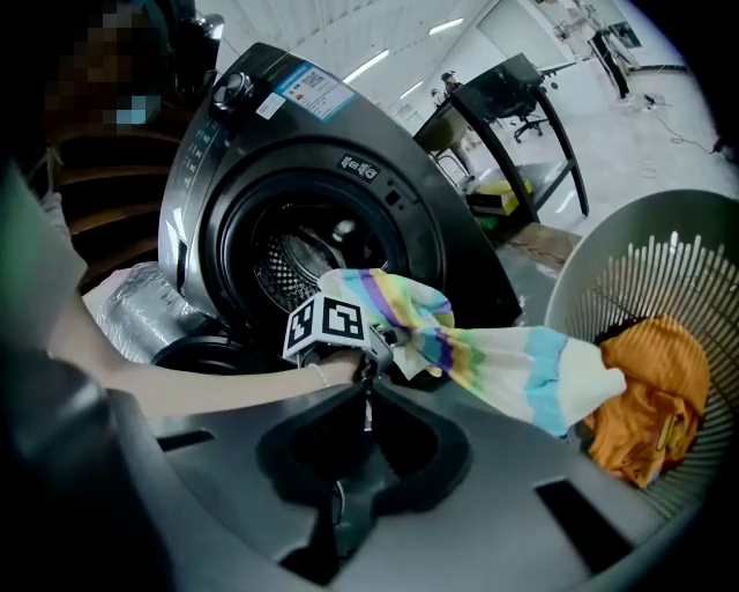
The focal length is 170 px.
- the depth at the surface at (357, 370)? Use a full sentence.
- The distance between the lens and the surface at (357, 370) is 198 millimetres.
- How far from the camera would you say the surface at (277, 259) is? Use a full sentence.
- The surface at (277, 259) appears at a camera distance of 644 millimetres.
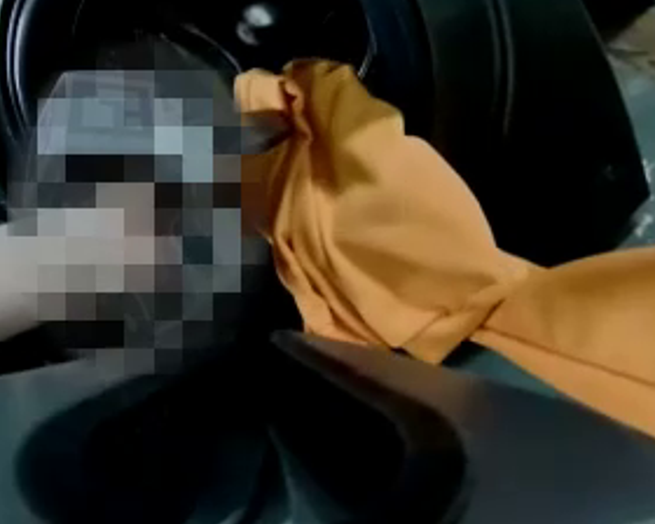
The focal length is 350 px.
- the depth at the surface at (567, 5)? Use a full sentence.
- The distance between the lens and the surface at (567, 5) is 207 millimetres.
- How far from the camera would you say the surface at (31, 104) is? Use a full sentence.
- The surface at (31, 104) appears at a camera distance of 224 millimetres.
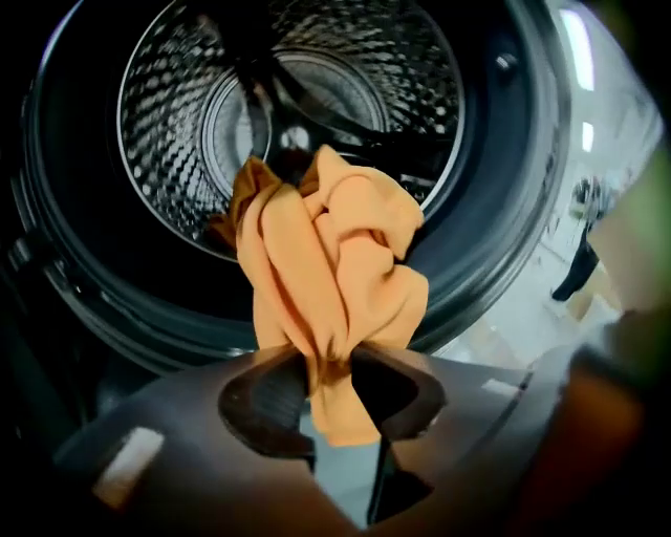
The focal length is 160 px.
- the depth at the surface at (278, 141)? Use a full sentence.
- The distance between the lens and the surface at (278, 141) is 360 millimetres.
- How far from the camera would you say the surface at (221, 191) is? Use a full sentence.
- The surface at (221, 191) appears at a camera distance of 381 millimetres.
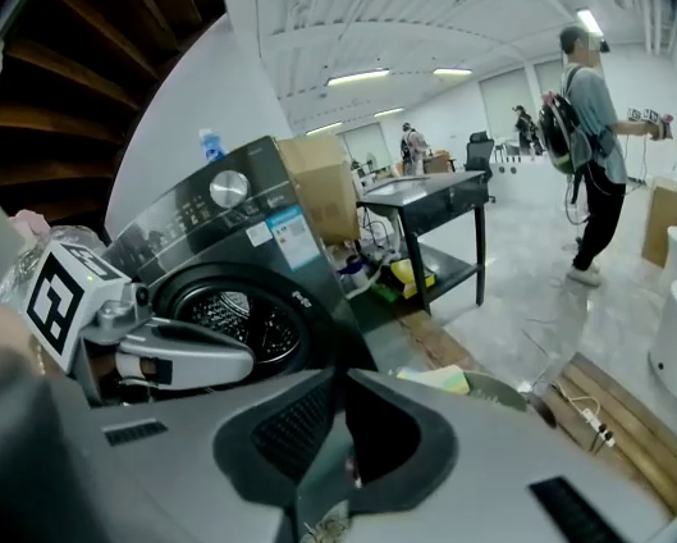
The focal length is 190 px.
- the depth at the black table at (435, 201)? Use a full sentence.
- The distance between the lens and the black table at (435, 201) is 672 millimetres.
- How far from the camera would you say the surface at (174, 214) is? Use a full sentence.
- The surface at (174, 214) appears at a camera distance of 283 millimetres.
